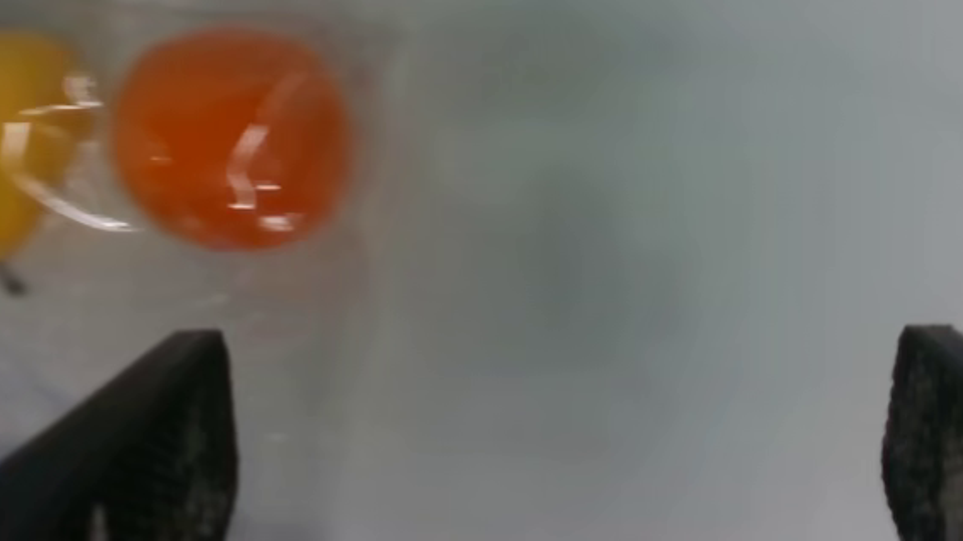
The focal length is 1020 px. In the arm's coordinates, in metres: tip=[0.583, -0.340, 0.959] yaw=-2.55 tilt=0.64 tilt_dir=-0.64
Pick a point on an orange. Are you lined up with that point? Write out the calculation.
Orange: at (232, 136)
Where the gripper would land if lowered vertically: (704, 370)
Offset right in the picture ≈ -0.141 m
Offset up in the picture ≈ 0.075 m
Picture right, in the arm's axes = (cos(yaw), sin(yaw)) = (cos(-2.55), sin(-2.55)) = (-0.830, -0.558)
Picture up, in the arm's axes = (-sin(yaw), cos(yaw)) = (0.558, -0.830)
Move = offset right × picture right + offset up × picture up = -0.141 × (-0.830, -0.558) + 0.075 × (0.558, -0.830) = (0.159, 0.016) m
Goal = tip + move = (0.583, -0.340) + (0.159, 0.016) = (0.742, -0.324) m
Distance to move = √(0.159² + 0.016²) = 0.160 m
Lined up (within 0.02 m)? 0.160 ≥ 0.02, so no
